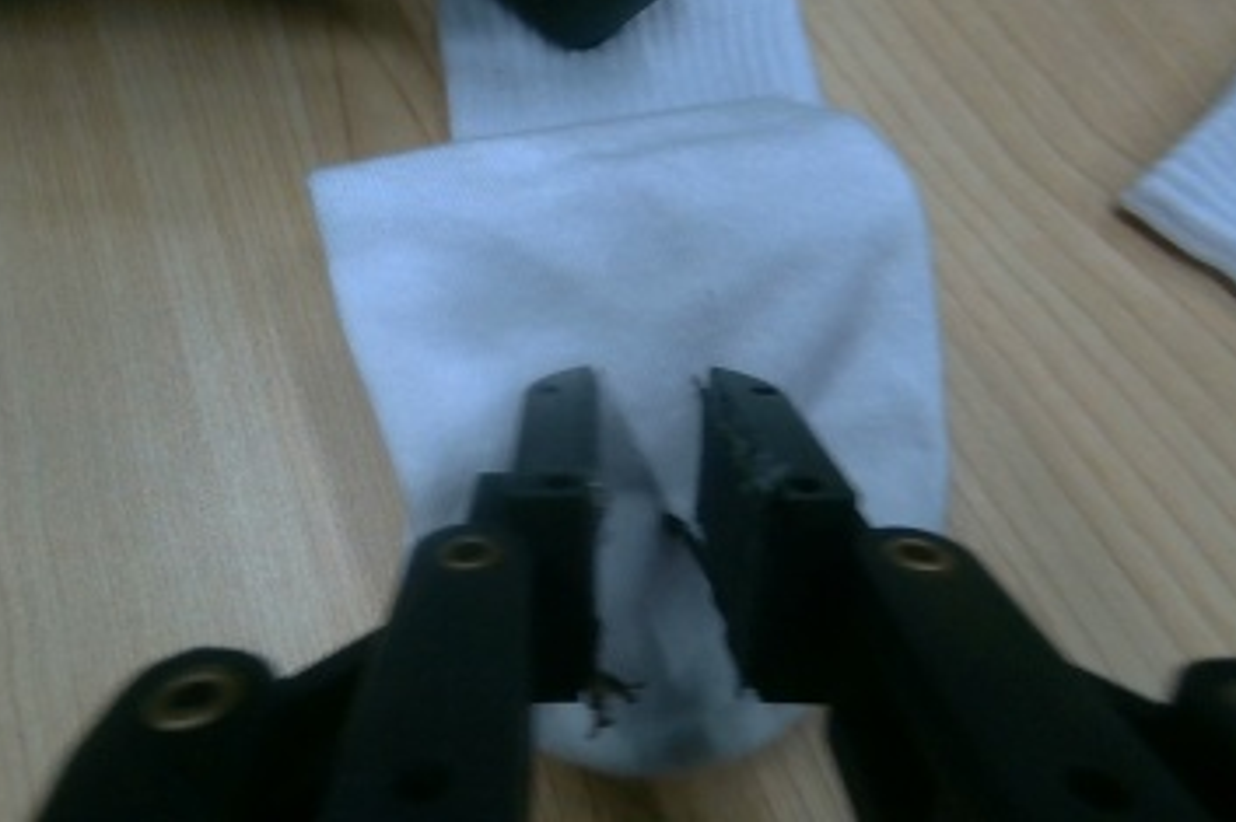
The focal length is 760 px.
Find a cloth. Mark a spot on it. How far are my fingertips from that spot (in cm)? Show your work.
Where the fingertips would meet: pixel (632, 460), depth ≈ 11.2 cm
Cloth: pixel (674, 243), depth ≈ 9.3 cm
Forward = object depth - fingertip depth = 9.3 - 11.2 = -1.9 cm
Right of the fingertips ≈ 0.4 cm
Down from the fingertips ≈ -2.8 cm
Straight-line distance = √(forward² + right² + down²) = √((-1.9)² + 0.4² + (-2.8)²) = 3.4 cm
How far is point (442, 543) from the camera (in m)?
0.068
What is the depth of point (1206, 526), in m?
0.119
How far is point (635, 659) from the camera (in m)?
0.088
